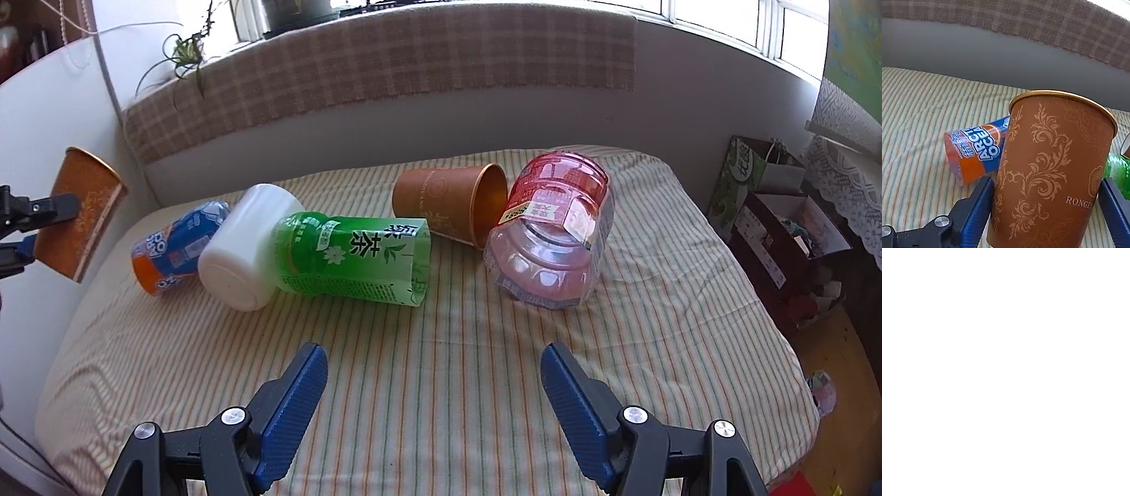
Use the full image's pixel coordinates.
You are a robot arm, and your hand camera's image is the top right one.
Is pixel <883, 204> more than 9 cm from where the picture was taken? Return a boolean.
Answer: True
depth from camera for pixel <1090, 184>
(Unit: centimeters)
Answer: Roughly 9.3 cm.
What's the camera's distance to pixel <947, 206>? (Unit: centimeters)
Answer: Roughly 22.5 cm.
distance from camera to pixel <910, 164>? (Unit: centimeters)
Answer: Roughly 24.7 cm.
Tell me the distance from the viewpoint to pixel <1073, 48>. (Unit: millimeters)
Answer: Roughly 435 mm.
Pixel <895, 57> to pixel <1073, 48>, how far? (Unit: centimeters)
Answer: Roughly 42.8 cm.
